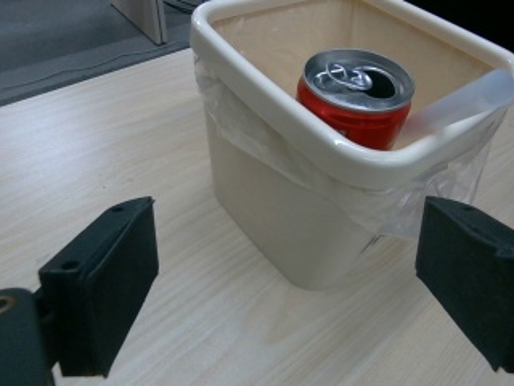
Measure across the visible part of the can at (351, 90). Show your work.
Real size ≈ 5.4 cm
Edges: (304, 67), (406, 118)
Size in pixels = √((406 - 304)² + (118 - 67)²) = 114 px
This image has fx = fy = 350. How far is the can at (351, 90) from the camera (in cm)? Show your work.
Depth = focal length · real size / size in pixels = 350 · 5.4 / 114 = 16.6 cm
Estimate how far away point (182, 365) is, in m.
0.22
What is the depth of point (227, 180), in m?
0.26
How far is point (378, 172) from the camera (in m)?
0.14
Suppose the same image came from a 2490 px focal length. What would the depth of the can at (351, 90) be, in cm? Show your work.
Depth = focal length · real size / size in pixels = 2490 · 5.4 / 114 = 117.9 cm
